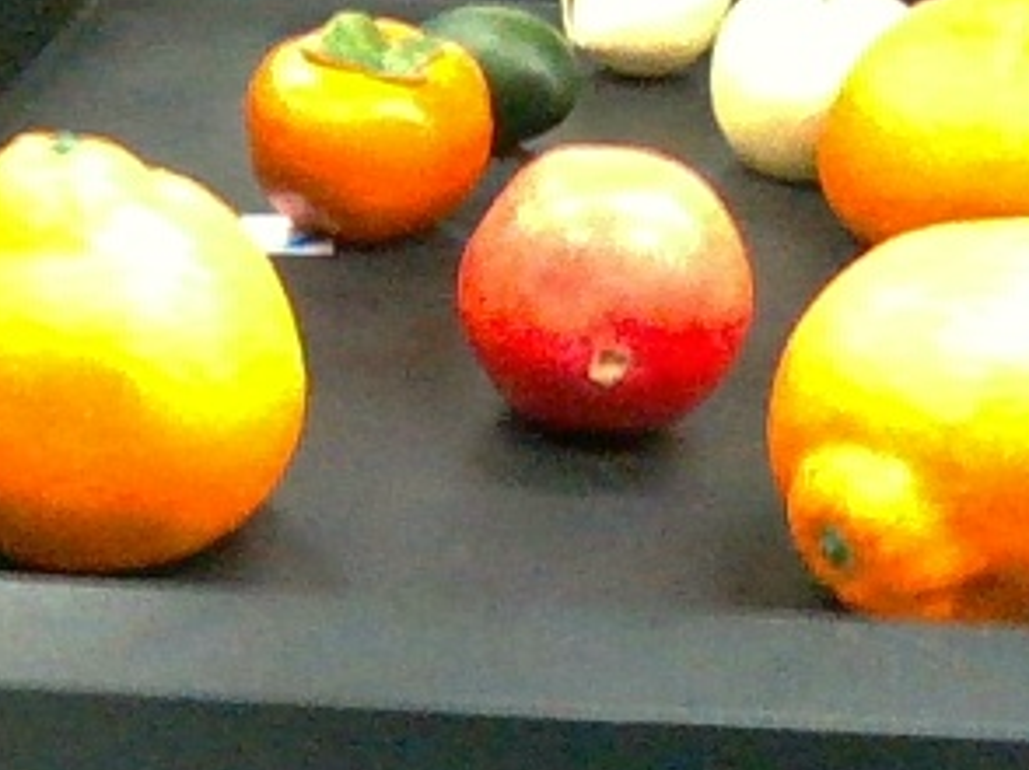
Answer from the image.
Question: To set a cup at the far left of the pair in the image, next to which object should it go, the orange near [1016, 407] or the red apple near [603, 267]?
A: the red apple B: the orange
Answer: A

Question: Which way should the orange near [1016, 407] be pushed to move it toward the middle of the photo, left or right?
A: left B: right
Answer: A

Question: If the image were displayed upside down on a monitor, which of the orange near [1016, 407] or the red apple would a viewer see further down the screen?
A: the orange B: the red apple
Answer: B

